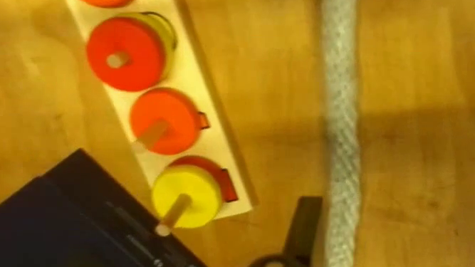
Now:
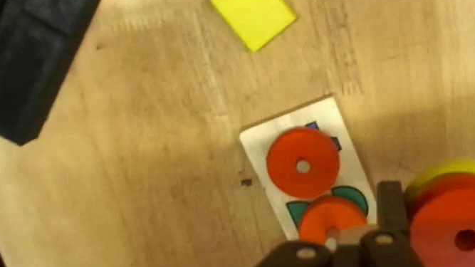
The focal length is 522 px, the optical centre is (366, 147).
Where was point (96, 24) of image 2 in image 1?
out of view
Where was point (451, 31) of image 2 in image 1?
out of view
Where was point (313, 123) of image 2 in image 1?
out of view
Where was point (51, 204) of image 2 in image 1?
out of view
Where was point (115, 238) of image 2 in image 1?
out of view
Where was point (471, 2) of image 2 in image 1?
out of view
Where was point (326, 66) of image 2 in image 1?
out of view
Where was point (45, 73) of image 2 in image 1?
out of view
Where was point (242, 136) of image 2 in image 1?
out of view
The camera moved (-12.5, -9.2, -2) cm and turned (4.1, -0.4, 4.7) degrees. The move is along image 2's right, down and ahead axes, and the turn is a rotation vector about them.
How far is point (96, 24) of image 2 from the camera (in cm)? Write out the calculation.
In image 1: out of view, so can't triangulate
Estimated depth ≈ 26.4 cm
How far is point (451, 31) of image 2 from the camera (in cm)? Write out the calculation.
In image 1: out of view, so can't triangulate
Estimated depth ≈ 26.7 cm
